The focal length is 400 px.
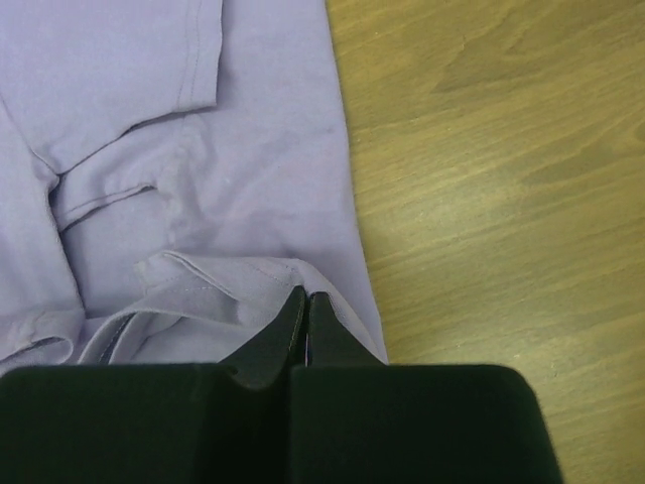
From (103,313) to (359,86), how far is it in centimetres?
18.2

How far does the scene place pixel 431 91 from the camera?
20.0 cm

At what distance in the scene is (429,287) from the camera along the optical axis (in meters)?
0.199

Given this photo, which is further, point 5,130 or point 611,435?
point 5,130

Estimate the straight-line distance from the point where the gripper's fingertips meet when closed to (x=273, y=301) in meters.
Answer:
0.025

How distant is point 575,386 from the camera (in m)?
0.191

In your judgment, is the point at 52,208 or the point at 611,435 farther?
the point at 52,208

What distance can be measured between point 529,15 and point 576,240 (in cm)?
11.5

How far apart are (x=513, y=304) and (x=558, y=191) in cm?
6.0

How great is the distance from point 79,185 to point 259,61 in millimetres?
116

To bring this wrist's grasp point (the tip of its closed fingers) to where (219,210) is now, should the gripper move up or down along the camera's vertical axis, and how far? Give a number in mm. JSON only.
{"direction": "up", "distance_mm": 37}

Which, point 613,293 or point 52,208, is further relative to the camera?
point 52,208

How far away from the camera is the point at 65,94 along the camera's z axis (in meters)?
0.209

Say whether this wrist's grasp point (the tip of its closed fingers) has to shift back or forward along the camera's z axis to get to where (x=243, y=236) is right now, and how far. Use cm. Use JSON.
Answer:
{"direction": "forward", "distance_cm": 5.3}

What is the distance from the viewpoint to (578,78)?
7.63 inches

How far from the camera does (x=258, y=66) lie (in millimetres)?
203

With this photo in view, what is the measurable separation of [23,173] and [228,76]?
0.121 m

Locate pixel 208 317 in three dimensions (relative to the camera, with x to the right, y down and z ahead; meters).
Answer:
(-0.054, 0.034, 0.182)

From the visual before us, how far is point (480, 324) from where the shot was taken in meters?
0.196

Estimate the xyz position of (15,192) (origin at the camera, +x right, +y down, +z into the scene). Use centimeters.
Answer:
(-16.6, -2.8, 21.0)

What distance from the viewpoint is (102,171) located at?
8.16 inches

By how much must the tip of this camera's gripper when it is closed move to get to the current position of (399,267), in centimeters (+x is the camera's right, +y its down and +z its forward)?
(4.4, -0.8, 5.1)

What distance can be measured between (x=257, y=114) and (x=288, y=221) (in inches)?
2.26

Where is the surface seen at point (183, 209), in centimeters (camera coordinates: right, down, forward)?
(-7.2, -1.8, 20.0)

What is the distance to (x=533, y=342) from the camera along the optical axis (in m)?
0.194
